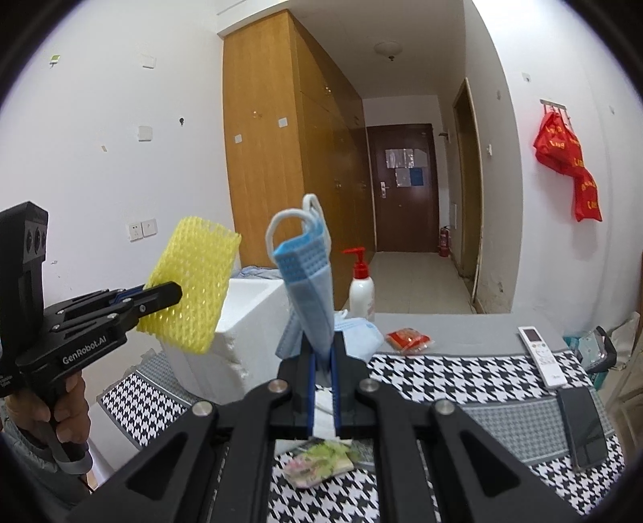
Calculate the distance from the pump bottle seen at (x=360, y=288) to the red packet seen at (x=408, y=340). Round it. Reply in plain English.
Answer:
approx 14 cm
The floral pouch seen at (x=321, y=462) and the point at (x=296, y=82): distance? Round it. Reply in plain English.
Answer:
Just about 172 cm.
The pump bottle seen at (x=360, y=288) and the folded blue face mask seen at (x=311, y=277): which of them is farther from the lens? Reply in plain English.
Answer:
The pump bottle is further away.
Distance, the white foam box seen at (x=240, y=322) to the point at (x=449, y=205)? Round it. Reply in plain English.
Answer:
Approximately 357 cm.
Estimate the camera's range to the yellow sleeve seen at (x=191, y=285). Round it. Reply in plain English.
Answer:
18 cm from the camera.
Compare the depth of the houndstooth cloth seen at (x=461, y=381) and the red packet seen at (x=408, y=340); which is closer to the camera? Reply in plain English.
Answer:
The houndstooth cloth.
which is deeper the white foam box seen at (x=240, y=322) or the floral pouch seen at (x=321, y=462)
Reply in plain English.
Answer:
The white foam box is further away.
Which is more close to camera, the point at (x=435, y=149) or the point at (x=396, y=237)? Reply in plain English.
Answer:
The point at (x=435, y=149) is in front.
